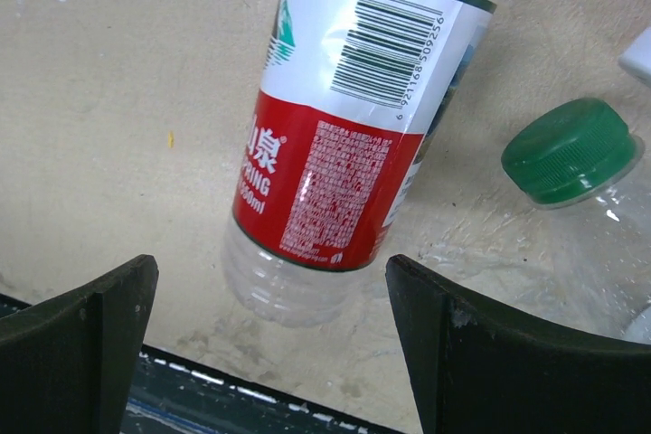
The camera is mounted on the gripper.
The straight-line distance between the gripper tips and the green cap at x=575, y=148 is 4.0 in.
